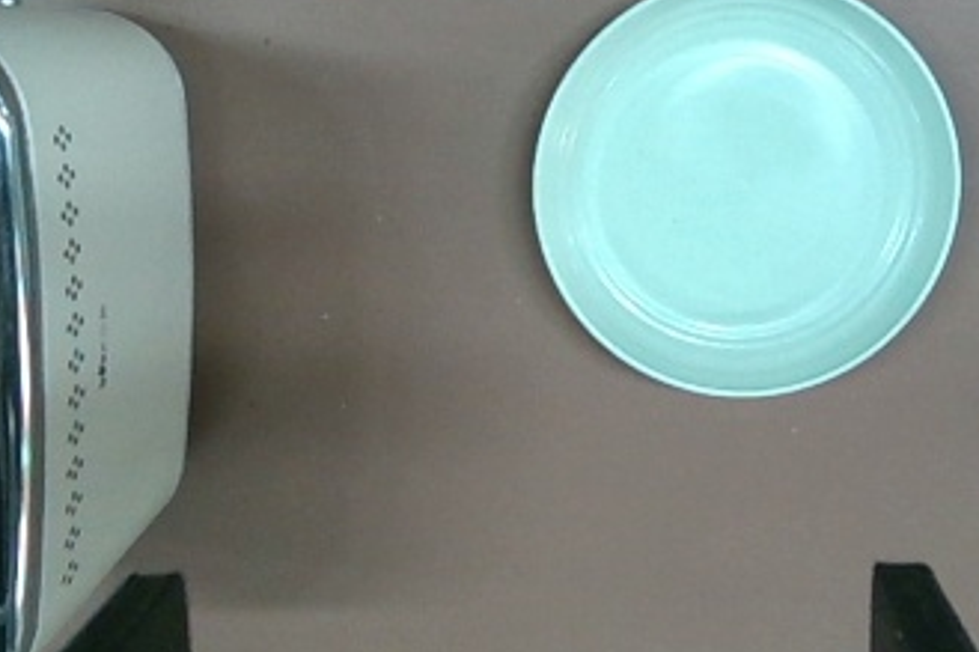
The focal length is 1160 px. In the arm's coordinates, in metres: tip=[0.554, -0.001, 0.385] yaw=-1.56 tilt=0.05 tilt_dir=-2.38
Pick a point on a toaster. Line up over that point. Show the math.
Toaster: at (102, 296)
Where the gripper would land: (564, 195)
Offset right in the image ≈ -0.170 m
Offset up in the image ≈ -0.016 m
Image right, in the arm's axes = (cos(yaw), sin(yaw)) = (cos(-1.56), sin(-1.56)) = (0.011, -1.000)
Image up, in the arm's axes = (-sin(yaw), cos(yaw)) = (1.000, 0.011)
Move = offset right × image right + offset up × image up = -0.170 × (0.011, -1.000) + (-0.016) × (1.000, 0.011) = (-0.018, 0.170) m
New position = tip + move = (0.554, -0.001) + (-0.018, 0.170) = (0.536, 0.169) m
Length of the move = √((-0.018)² + 0.170²) = 0.171 m
Lined up before moving (within 0.02 m)? 0.171 ≥ 0.02, so no
